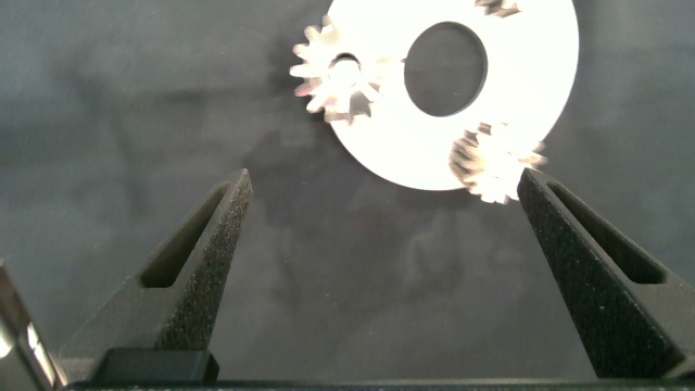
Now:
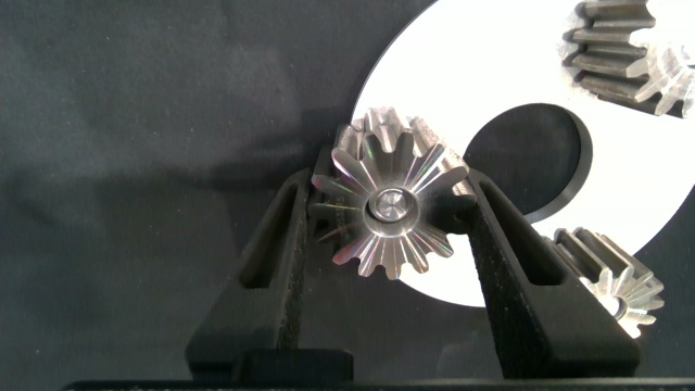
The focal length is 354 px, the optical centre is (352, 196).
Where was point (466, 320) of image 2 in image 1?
[426, 211]
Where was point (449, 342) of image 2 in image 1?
[415, 232]
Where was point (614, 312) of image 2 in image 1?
[517, 167]
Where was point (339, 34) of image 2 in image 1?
out of view
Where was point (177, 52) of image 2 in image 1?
out of view
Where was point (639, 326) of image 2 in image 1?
hidden
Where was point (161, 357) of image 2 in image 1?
hidden
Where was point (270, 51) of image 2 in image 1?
out of view
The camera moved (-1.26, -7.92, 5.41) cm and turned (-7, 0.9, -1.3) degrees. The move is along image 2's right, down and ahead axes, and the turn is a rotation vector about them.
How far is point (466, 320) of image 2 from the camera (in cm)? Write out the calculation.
In image 1: (426, 211)
Lens distortion: small
Without the rotation = (426, 211) rotated by (7, -0.9, 1.3) degrees = (420, 169)
Parallax in y = 169 - 320 = -151 px
Pixels from centre = 169 - 196 = -27 px
Depth = (focal length * move down - pixels from centre * move ahead) / parallax = (354 * (-7.92) - (-27) * 5.41) / (-151) = (-2803.68 - (-146.07)) / (-151) = -2657.61 / (-151) = 17.6 cm
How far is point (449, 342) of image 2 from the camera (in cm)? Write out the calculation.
In image 1: (415, 232)
Lens distortion: small
Without the rotation = (415, 232) rotated by (7, -0.9, 1.3) degrees = (409, 190)
Parallax in y = 190 - 342 = -152 px
Pixels from centre = 190 - 196 = -6 px
Depth = (focal length * move down - pixels from centre * move ahead) / parallax = (354 * (-7.92) - (-6) * 5.41) / (-152) = (-2803.68 - (-32.46)) / (-152) = -2771.22 / (-152) = 18.2 cm
